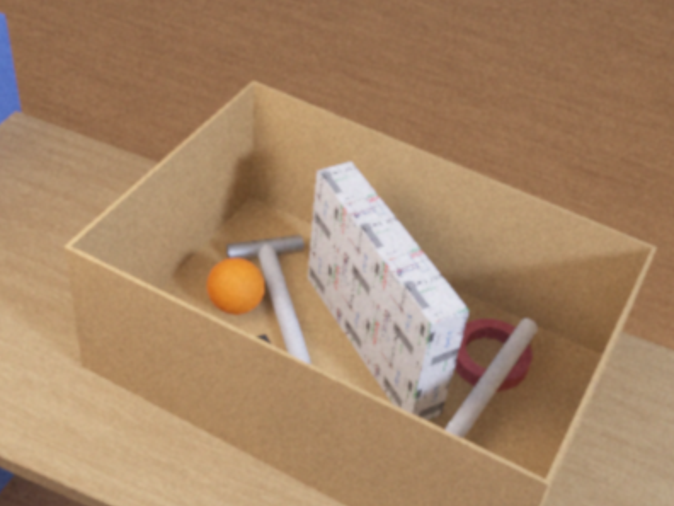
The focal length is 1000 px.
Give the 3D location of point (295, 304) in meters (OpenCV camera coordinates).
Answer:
(-0.059, 0.072, 1.427)

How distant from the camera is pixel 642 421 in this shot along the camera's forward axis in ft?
4.37

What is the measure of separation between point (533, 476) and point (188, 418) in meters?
0.47

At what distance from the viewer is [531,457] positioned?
1.27m

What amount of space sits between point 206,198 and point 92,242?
25.8 centimetres

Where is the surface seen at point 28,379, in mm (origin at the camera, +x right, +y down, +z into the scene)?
(-393, 160, 1305)

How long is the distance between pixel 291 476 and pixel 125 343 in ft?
0.85

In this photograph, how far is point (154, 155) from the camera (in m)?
2.89

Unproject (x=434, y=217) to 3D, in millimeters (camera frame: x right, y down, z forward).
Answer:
(138, -50, 1405)

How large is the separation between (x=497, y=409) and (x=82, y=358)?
0.54 meters

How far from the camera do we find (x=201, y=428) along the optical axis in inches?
49.96

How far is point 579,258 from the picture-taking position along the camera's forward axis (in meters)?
1.32

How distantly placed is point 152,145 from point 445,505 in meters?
2.01

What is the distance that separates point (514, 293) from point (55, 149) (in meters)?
0.76

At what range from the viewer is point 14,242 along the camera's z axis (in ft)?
4.83

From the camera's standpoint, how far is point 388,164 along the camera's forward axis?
1388mm

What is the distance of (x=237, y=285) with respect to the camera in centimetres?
135.1

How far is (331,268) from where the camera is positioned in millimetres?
1372
